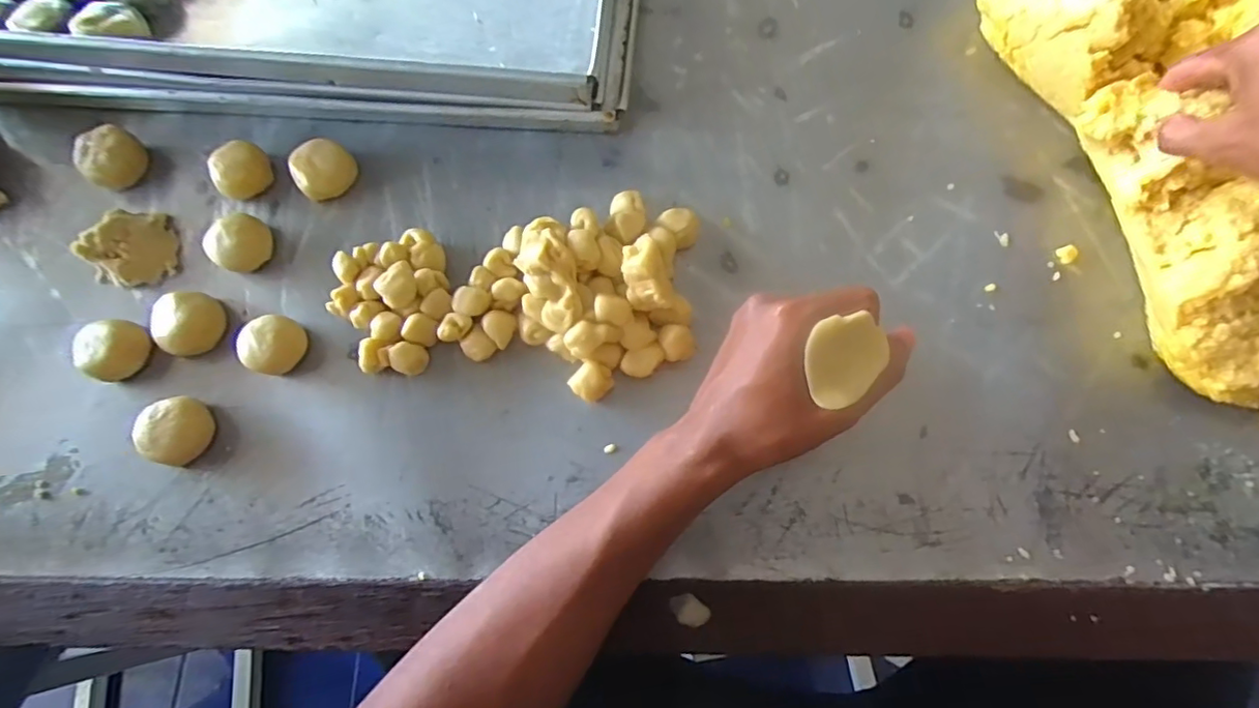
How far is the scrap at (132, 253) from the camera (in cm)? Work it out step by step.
Edge pixels: (69, 248), (180, 248)
Real size ≈ 7.3 cm
Apparent size = 180 - 69 = 111 px
Focal length ≈ 590 px
Distance from the camera = focal length * real size / apparent size = 590 * 7.3 / 111 = 38.8 cm
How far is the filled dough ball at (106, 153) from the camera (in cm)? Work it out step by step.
Edge pixels: (72, 158), (150, 158)
Real size ≈ 5.4 cm
Apparent size = 150 - 72 = 78 px
Distance from the camera = focal length * real size / apparent size = 590 * 5.4 / 78 = 40.8 cm
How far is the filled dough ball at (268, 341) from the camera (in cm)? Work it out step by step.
Edge pixels: (235, 345), (309, 345)
Real size ≈ 4.6 cm
Apparent size = 309 - 235 = 74 px
Distance from the camera = focal length * real size / apparent size = 590 * 4.6 / 74 = 36.7 cm
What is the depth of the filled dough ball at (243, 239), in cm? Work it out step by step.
Edge pixels: (201, 243), (275, 243)
Real size ≈ 4.9 cm
Apparent size = 275 - 201 = 74 px
Distance from the camera = focal length * real size / apparent size = 590 * 4.9 / 74 = 39.1 cm
